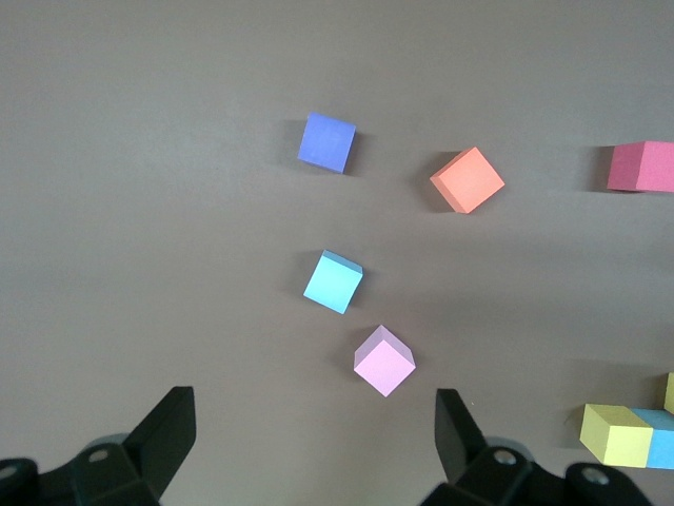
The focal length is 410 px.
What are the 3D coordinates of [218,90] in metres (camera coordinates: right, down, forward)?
(-0.169, -0.231, 0.562)

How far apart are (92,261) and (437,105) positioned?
1.806ft

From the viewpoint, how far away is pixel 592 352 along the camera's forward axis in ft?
2.023

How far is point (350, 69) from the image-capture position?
0.555 metres

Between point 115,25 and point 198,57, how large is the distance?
119mm

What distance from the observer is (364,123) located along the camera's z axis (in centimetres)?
56.7

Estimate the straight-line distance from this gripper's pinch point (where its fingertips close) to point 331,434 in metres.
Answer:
0.529

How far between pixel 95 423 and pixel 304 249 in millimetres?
442

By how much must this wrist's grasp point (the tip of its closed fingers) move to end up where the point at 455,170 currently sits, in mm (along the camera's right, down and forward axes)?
(156, -173, 352)

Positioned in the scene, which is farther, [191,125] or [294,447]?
[294,447]

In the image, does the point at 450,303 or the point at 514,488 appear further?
the point at 450,303

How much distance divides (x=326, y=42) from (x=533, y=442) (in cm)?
67.4

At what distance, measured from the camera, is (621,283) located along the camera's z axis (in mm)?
598

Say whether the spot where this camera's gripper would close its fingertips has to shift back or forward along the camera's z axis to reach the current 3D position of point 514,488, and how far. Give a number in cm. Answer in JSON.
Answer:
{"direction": "back", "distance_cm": 7.1}

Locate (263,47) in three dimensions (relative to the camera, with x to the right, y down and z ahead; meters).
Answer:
(-0.104, -0.285, 0.553)

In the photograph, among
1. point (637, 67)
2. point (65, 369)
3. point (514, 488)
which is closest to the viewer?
point (514, 488)

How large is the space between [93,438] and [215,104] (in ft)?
1.830

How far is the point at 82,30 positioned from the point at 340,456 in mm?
728

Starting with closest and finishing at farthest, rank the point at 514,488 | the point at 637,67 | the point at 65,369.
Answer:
the point at 514,488 < the point at 637,67 < the point at 65,369

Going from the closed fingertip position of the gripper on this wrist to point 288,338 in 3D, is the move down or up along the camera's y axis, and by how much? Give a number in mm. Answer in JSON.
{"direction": "down", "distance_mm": 61}

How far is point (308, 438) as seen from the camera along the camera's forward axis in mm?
647

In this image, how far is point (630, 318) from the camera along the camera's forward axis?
60.7 centimetres

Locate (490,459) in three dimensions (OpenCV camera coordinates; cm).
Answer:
(3.9, 5.2, 10.5)

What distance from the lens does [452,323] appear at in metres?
0.612

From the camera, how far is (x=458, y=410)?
0.131m

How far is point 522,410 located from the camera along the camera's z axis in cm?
63.4

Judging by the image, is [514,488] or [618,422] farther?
[618,422]
